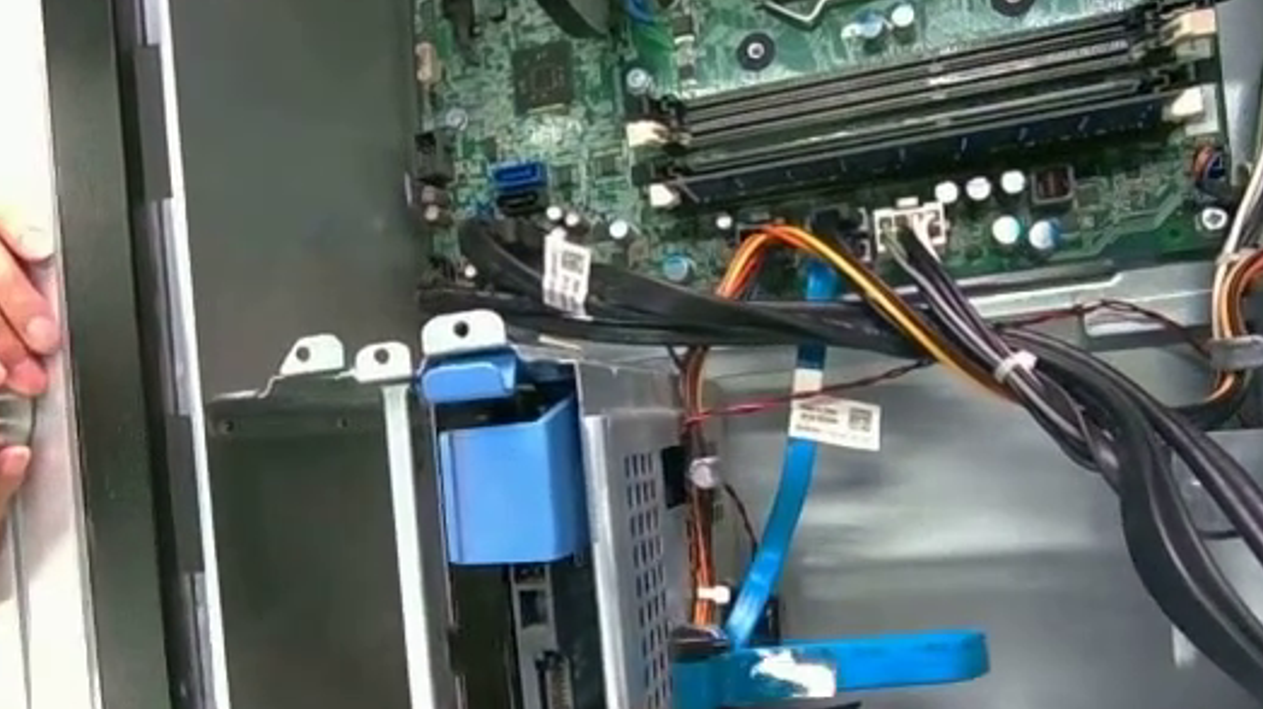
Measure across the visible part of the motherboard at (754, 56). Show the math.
Actual size ~ 24.5 cm
Edge pixels: (418, 56), (1215, 56)
Size in pixels = 1215 - 418 = 797 px
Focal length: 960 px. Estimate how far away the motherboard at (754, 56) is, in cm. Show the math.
Distance from the camera = focal length * actual size / size in pixels = 960 * 24.5 / 797 = 29.5 cm
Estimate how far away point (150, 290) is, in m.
0.195
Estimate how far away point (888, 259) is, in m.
0.271
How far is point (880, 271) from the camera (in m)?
0.282
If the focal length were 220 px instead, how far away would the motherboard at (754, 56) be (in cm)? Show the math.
Distance from the camera = focal length * actual size / size in pixels = 220 * 24.5 / 797 = 6.8 cm
